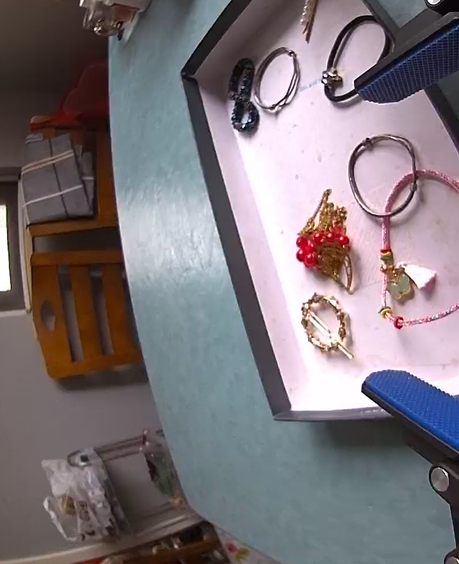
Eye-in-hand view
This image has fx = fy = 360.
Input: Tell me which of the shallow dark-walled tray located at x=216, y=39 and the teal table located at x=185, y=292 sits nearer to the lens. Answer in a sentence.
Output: The shallow dark-walled tray sits closer.
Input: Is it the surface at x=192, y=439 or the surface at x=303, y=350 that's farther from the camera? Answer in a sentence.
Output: The surface at x=192, y=439, it's more distant.
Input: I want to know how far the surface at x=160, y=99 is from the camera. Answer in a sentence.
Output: The surface at x=160, y=99 sits about 41.0 centimetres away.
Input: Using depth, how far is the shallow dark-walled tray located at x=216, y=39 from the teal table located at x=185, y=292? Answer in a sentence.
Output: My estimate is 26.4 centimetres.
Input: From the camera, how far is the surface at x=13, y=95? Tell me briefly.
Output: Approximately 111.9 centimetres.
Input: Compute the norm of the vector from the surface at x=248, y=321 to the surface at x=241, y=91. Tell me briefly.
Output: 18.4 centimetres or so.
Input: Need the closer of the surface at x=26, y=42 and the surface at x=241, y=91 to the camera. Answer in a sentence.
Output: That's the surface at x=241, y=91.
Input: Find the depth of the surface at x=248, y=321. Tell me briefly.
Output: Somewhere near 24.3 centimetres.
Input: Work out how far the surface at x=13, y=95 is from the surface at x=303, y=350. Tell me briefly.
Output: Around 150.6 centimetres, point to point.
